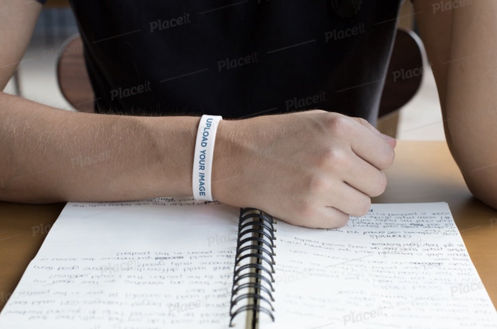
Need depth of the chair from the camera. Around 99.2 centimeters.
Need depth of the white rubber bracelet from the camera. Around 56.3 centimeters.
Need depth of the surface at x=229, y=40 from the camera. Around 74.6 centimeters.
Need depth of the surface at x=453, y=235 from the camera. Around 55.9 centimeters.
